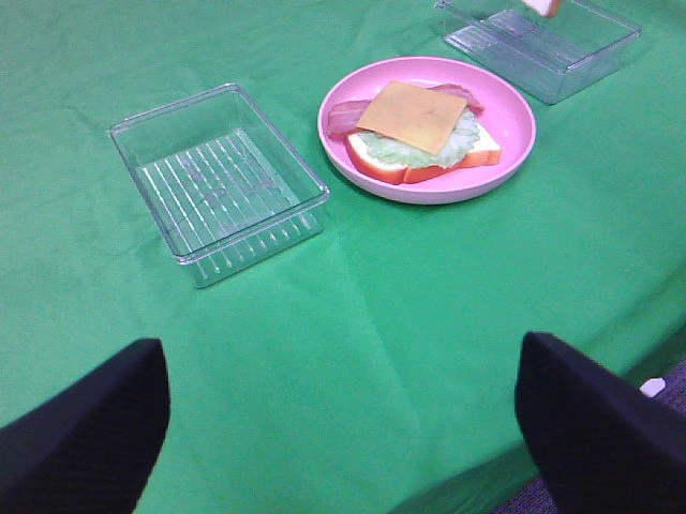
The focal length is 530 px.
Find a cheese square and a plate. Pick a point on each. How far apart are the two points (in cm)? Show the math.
Cheese square: pixel (408, 112), depth ~ 52.2 cm
Plate: pixel (508, 118), depth ~ 54.0 cm
Difference across the image ~ 10.3 cm
Depth difference = 54.0 - 52.2 = 1.8 cm
Distance = sqrt(difference across the image**2 + depth difference**2) = sqrt(10.3**2 + 1.8**2) = 10.5 cm
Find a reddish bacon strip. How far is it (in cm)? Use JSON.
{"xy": [344, 115], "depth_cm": 53.3}
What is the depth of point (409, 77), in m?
0.588
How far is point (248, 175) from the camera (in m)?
0.518
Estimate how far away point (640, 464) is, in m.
0.077
